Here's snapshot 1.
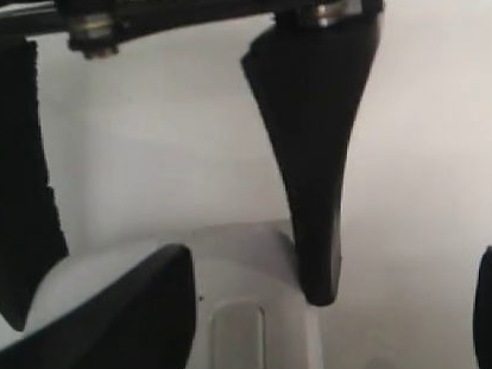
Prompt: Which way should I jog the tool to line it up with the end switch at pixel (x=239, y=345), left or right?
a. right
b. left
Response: b

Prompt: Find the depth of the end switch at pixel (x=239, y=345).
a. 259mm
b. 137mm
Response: b

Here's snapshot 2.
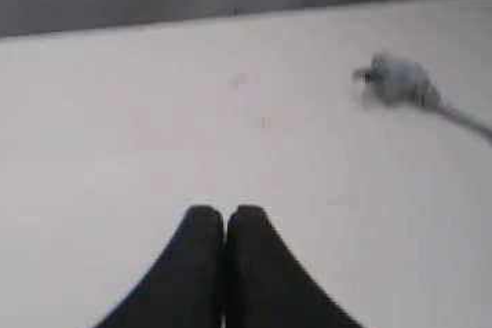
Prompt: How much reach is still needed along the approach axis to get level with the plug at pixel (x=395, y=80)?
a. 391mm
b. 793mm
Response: a

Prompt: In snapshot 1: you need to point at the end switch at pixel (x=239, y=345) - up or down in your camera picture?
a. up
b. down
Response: b

